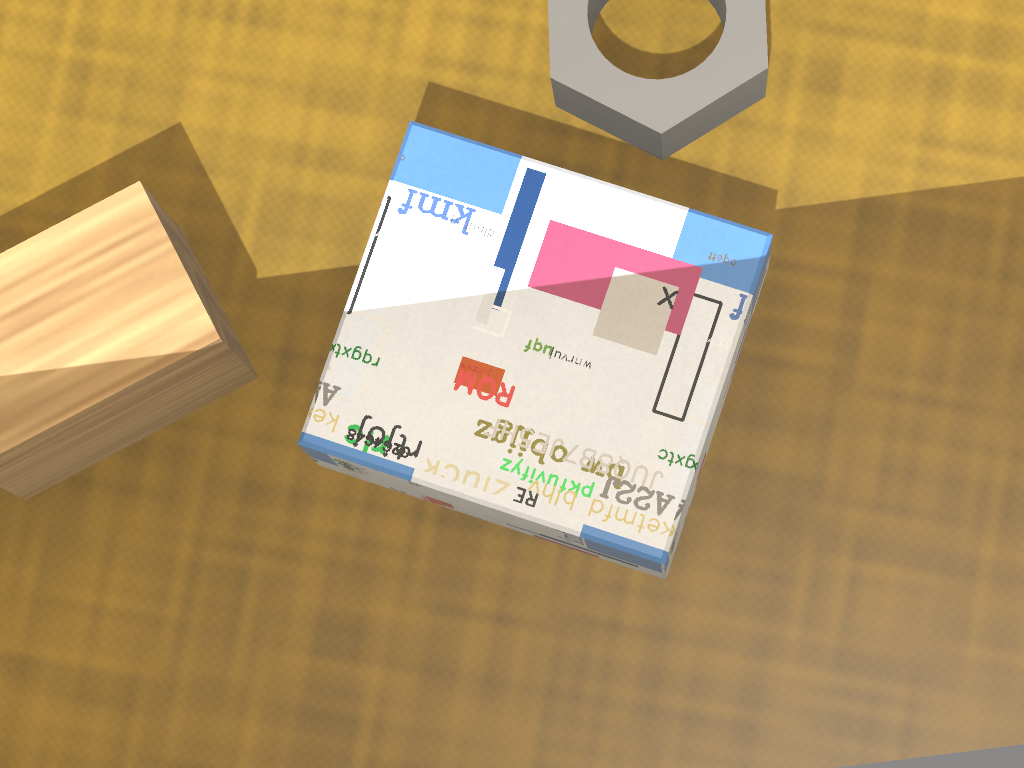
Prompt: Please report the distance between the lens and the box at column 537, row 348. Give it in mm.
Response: 480 mm.

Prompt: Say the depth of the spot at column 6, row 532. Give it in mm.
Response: 511 mm.

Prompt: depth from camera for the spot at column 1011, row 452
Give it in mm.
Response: 502 mm.

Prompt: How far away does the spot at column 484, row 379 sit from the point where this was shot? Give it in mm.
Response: 479 mm.

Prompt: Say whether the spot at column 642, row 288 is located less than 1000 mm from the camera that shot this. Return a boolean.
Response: True

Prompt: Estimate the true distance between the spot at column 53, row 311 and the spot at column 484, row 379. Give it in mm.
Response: 74 mm.

